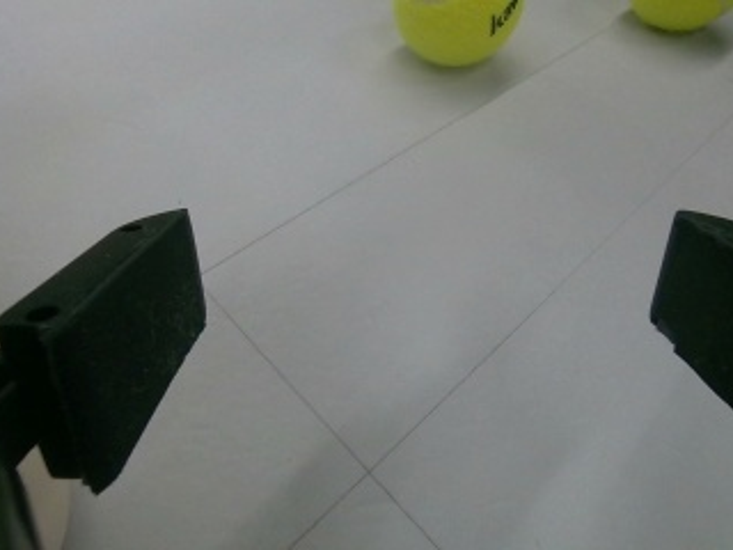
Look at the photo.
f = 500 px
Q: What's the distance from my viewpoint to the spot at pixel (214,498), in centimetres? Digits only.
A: 13.3
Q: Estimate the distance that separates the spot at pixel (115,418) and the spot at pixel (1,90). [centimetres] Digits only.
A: 25.4
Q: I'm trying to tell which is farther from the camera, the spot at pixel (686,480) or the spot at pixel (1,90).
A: spot at pixel (1,90)
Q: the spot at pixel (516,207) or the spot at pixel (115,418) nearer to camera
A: spot at pixel (115,418)
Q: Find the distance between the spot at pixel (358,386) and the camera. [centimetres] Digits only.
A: 15.3
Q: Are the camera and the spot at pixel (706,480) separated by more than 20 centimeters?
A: no
